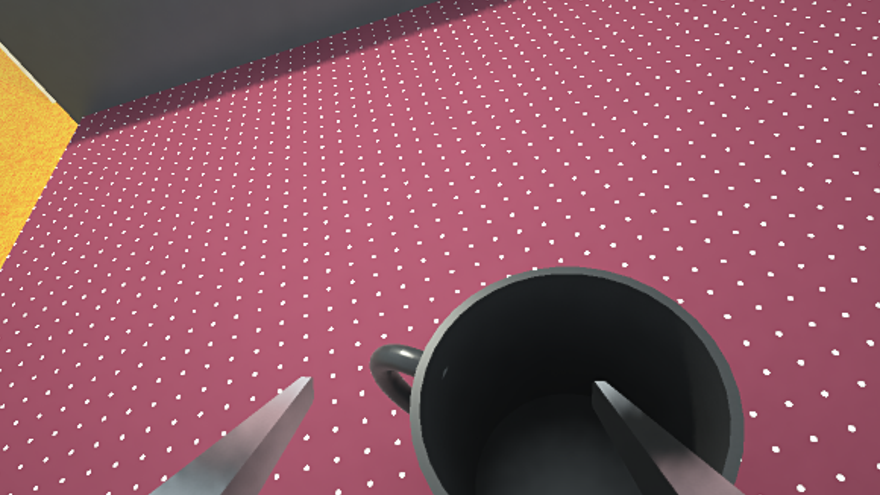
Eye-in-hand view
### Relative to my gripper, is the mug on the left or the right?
Right

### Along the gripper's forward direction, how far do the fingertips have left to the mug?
Around 0.063 metres

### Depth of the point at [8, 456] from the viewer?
Around 0.292 metres

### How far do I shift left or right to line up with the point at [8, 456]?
Left 0.264 metres

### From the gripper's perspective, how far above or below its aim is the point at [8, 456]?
Down 0.096 metres

